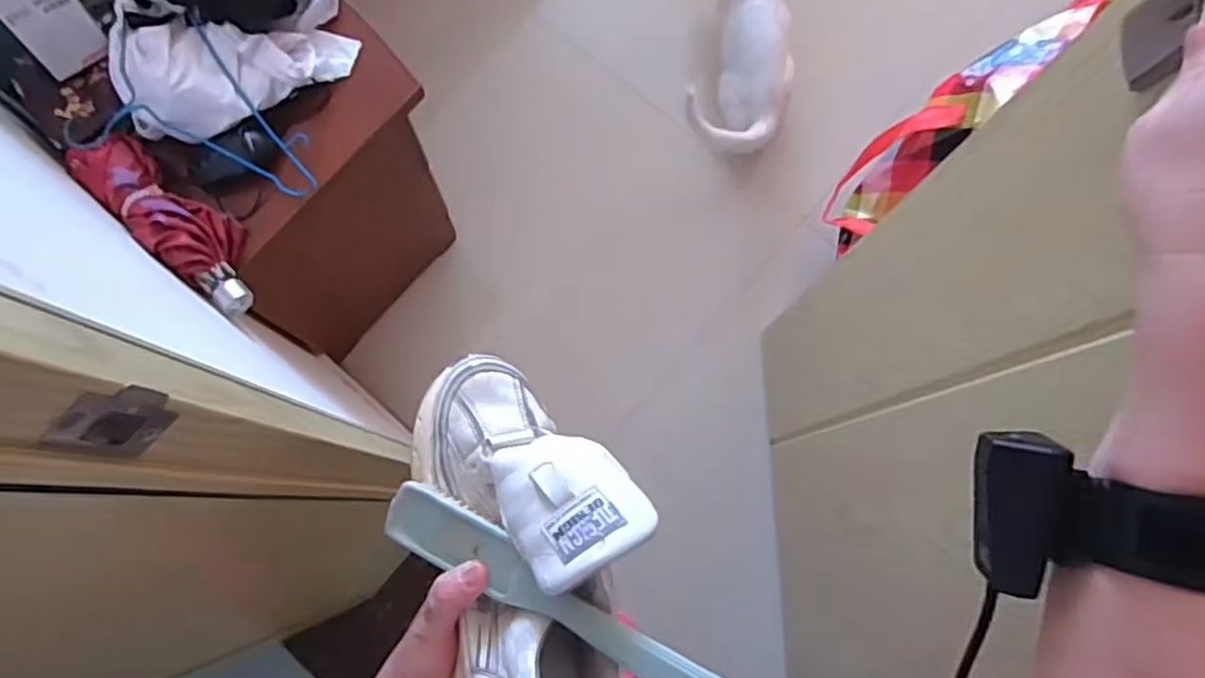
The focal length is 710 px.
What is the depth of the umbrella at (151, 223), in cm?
83.8
